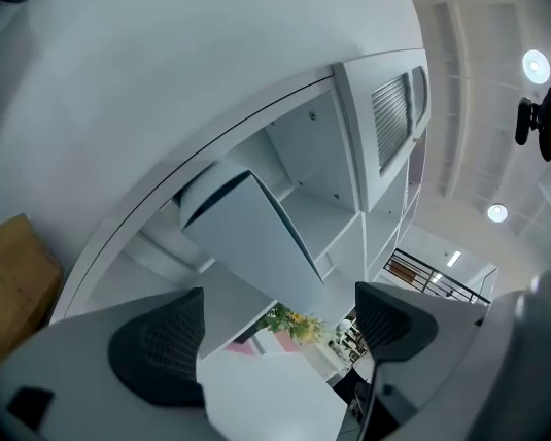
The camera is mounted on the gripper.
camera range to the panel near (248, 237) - 11.6 centimeters
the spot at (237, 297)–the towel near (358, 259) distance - not in frame
